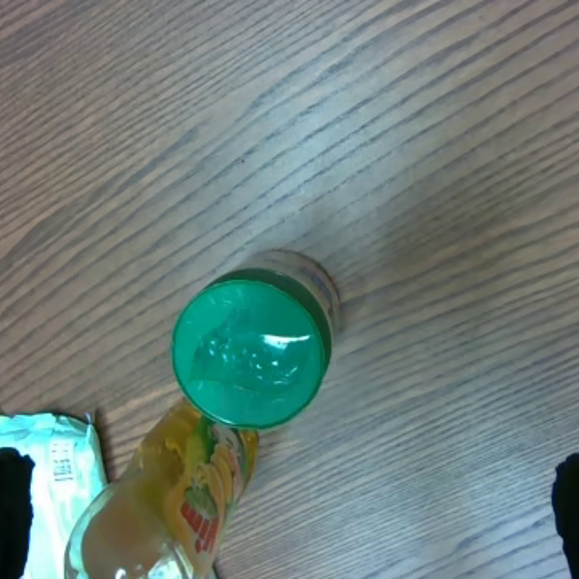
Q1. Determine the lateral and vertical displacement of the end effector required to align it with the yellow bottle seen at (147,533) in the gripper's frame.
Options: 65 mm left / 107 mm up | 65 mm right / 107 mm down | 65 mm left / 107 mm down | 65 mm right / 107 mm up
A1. 65 mm left / 107 mm down

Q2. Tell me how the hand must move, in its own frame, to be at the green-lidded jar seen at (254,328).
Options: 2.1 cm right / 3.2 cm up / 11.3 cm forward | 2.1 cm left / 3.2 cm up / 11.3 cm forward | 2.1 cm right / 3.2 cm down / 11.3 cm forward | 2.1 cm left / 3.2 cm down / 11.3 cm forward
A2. 2.1 cm left / 3.2 cm down / 11.3 cm forward

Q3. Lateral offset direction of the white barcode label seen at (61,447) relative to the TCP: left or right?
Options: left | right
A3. left

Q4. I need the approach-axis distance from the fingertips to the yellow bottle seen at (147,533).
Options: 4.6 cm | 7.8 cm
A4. 7.8 cm

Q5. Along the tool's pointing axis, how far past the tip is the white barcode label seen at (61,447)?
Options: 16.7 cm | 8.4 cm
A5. 16.7 cm

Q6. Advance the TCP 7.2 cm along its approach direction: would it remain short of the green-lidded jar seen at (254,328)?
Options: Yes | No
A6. Yes

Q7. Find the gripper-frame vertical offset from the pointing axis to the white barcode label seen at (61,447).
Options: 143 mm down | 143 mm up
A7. 143 mm down

